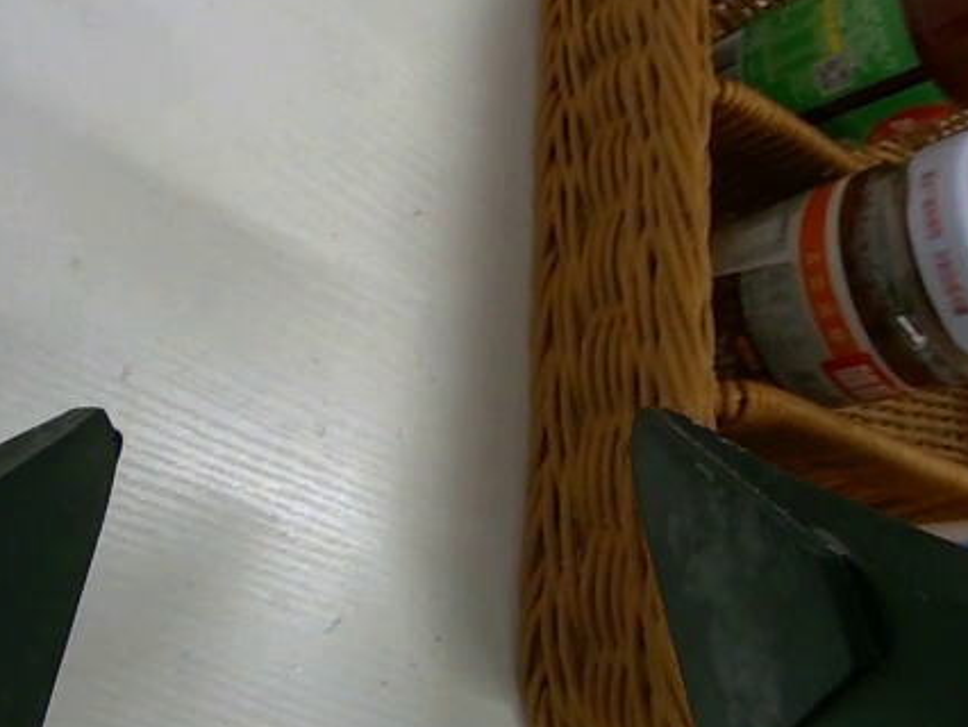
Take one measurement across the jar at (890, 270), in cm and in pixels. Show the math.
Physical span ≈ 5.7 cm
Opposite edges: (873, 168), (910, 390)
Span in the image = sqrt((910 - 873)^2 + (390 - 168)^2) = 225 px
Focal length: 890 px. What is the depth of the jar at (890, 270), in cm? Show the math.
Depth = focal length * physical span / span in the image = 890 * 5.7 / 225 = 22.5 cm
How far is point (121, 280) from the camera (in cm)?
19.5
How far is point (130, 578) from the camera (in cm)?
18.1
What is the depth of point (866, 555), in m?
0.08
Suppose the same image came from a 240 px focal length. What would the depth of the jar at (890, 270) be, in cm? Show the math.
Depth = focal length * physical span / span in the image = 240 * 5.7 / 225 = 6.1 cm
